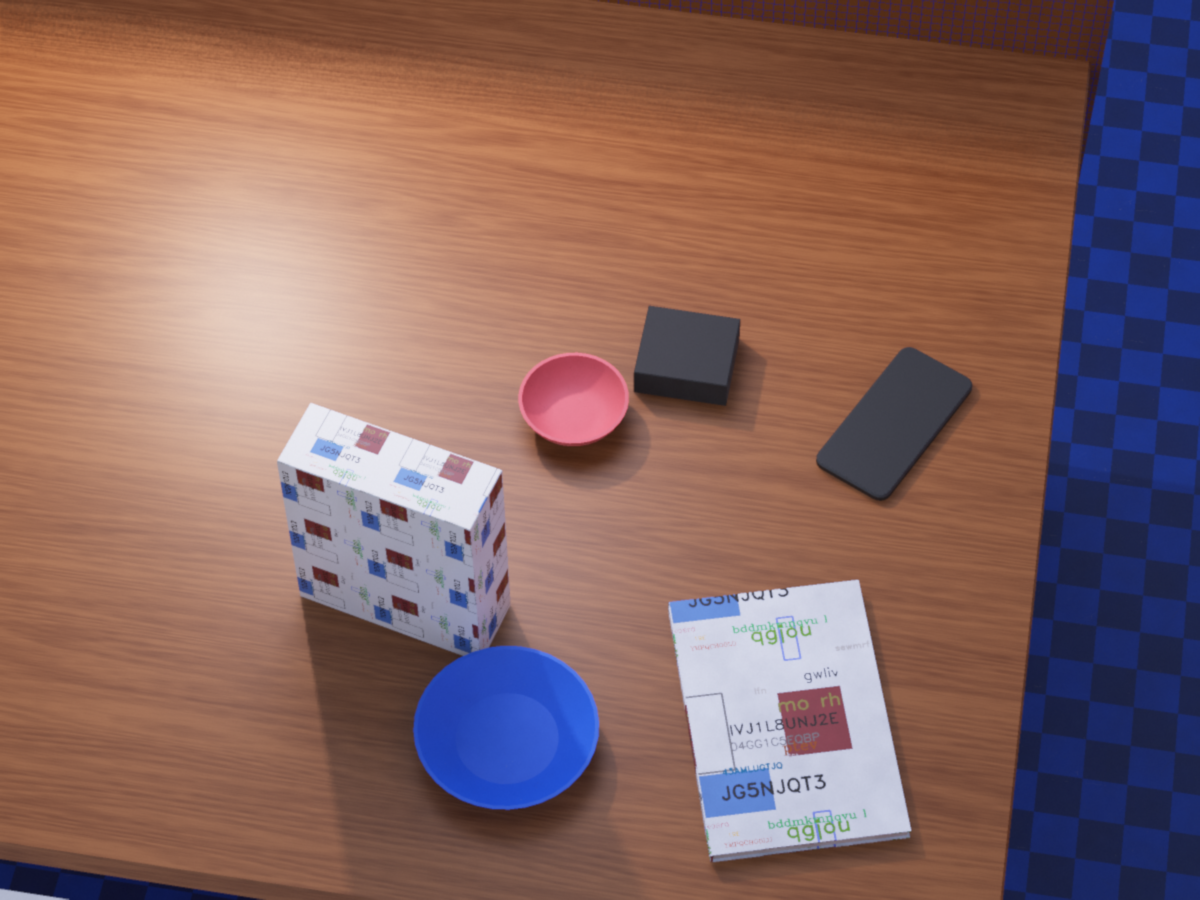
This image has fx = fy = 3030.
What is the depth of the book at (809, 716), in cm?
243.0
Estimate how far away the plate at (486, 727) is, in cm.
238.8
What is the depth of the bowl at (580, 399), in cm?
255.7
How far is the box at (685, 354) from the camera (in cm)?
258.8
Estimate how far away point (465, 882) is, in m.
2.341
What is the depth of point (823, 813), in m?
2.358
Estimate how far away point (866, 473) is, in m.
2.538
